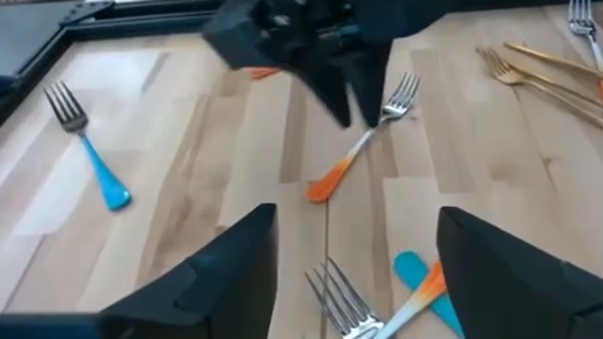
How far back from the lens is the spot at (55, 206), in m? 0.390 m
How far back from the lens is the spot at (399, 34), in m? 0.242 m
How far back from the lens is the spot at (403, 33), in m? 0.242 m
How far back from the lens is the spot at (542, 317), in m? 0.065 m
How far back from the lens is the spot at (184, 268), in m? 0.073 m
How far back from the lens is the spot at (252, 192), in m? 0.373 m
